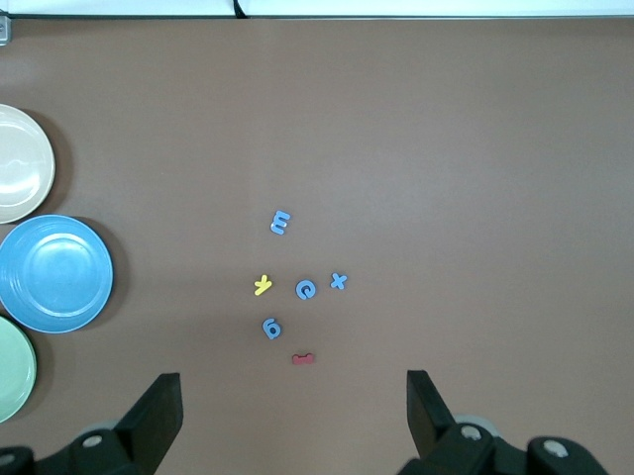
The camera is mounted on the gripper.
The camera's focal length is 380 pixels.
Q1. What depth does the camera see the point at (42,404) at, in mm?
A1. 665 mm

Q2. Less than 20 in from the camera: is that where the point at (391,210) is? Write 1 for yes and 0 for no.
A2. 0

